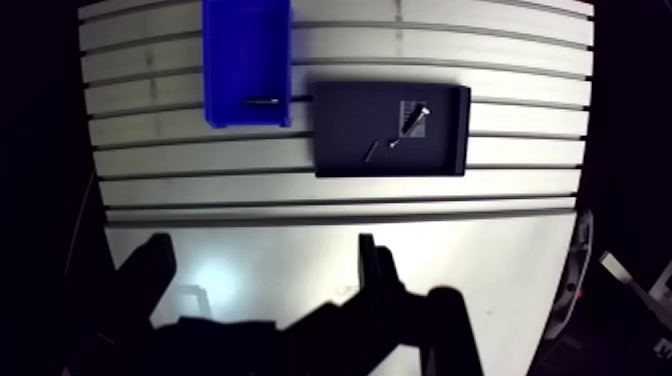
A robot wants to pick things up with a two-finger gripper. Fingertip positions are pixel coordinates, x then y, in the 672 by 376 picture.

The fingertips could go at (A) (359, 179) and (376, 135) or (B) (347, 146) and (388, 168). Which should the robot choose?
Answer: A

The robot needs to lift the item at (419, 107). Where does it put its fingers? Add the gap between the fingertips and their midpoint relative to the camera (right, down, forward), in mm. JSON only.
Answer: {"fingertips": [[383, 129], [409, 181]], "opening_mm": 86, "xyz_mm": [90, -58, 528]}

